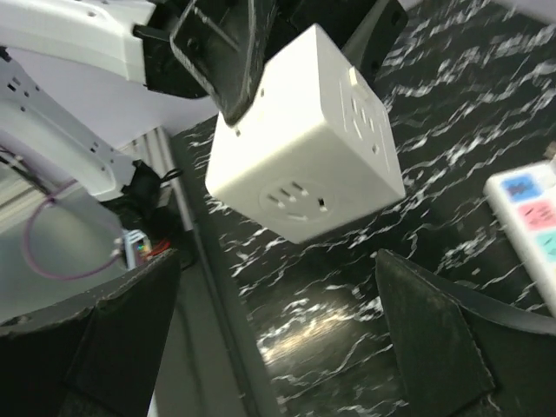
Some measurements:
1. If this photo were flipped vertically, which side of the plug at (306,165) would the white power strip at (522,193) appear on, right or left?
Right.
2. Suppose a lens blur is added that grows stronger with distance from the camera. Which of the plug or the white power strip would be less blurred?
The plug.
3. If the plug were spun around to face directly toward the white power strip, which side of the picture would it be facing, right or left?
Right.
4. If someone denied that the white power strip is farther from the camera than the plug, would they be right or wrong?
Wrong.
